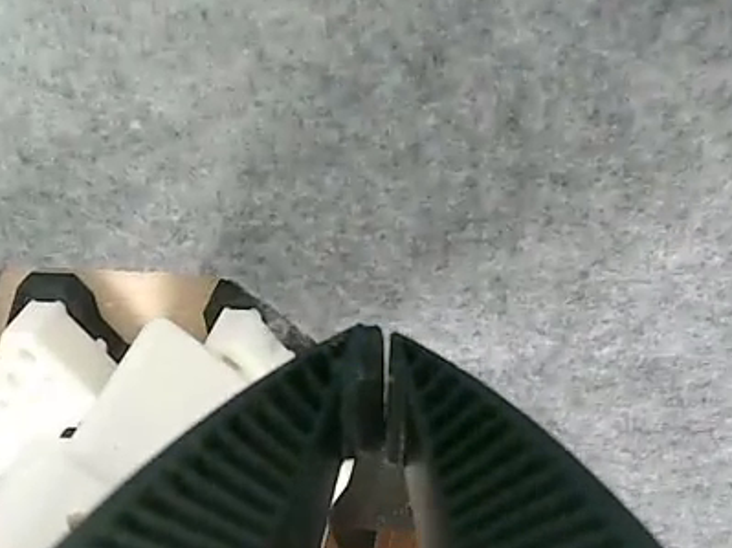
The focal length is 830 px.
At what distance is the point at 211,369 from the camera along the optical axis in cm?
20.7

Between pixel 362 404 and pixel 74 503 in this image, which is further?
pixel 74 503

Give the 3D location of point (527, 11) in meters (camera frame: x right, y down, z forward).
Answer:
(0.033, -0.054, 0.168)

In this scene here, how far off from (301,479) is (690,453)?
162 mm

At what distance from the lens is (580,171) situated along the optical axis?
0.186m

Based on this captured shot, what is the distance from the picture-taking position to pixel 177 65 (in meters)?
0.188

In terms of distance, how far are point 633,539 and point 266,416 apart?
0.155 feet

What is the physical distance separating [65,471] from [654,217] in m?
0.140

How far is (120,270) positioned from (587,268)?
0.122m

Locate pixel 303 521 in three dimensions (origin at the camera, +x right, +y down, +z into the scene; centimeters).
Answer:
(-0.8, 3.0, 10.5)

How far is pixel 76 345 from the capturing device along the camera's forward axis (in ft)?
0.772

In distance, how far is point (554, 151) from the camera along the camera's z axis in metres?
0.185

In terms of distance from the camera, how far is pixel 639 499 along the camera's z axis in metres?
0.243

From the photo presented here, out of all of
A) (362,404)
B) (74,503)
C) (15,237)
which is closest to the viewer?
(362,404)

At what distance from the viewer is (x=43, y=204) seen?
0.218m

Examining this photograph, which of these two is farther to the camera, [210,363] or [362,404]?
[210,363]

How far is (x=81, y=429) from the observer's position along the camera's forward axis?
0.190 meters
